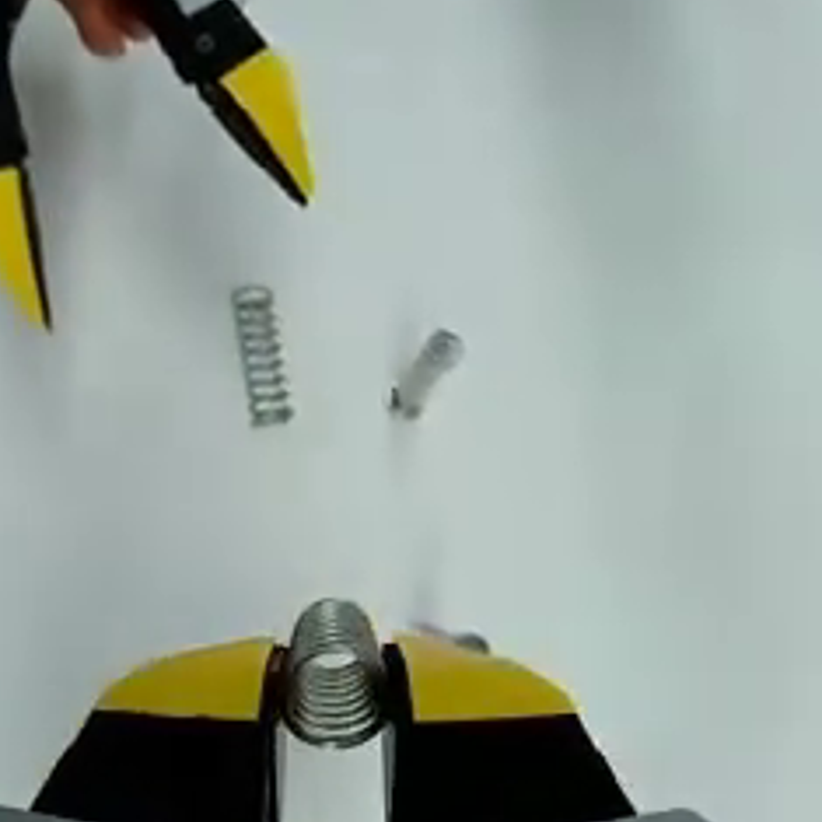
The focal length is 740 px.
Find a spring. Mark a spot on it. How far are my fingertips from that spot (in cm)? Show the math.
Where the fingertips would meet: at (329, 667), depth: about 12.5 cm
Spring: at (260, 344), depth: about 28.7 cm
Ahead = object depth - fingertip depth = 28.7 - 12.5 = 16.2 cm
Right of the fingertips: about -2.2 cm
Down from the fingertips: about -5.6 cm
Distance = sqrt(ahead^2 + right^2 + down^2) = sqrt(16.2^2 + (-2.2)^2 + (-5.6)^2) = 17.3 cm
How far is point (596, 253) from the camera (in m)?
0.32
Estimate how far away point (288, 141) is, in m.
0.22
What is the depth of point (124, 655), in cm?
23.7
